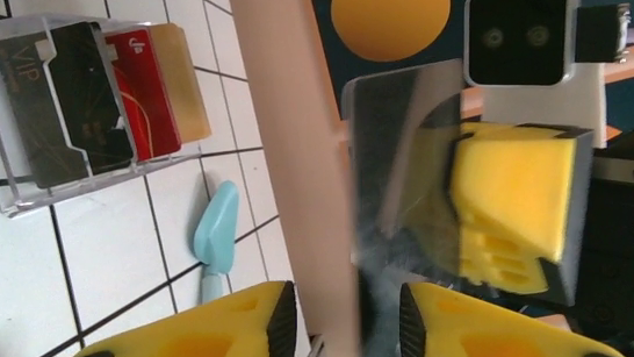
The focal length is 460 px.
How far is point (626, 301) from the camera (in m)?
0.156
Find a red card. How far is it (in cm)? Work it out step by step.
Position in the image: (136, 63)
Edge pixels: (127, 32), (160, 155)
Size in pixels = √((160 − 127)² + (155 − 32)²) = 127 px
True size ≈ 8.4 cm
Distance from the camera = focal length × true size ÷ size in pixels = 460 × 8.4 ÷ 127 = 30.4 cm
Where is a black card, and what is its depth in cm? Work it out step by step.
Position in the image: (56, 164)
Edge pixels: (17, 37), (62, 183)
Size in pixels = √((62 − 17)² + (183 − 37)²) = 153 px
True size ≈ 8.6 cm
Distance from the camera = focal length × true size ÷ size in pixels = 460 × 8.6 ÷ 153 = 25.9 cm
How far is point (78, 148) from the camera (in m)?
0.263
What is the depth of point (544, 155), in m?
0.121
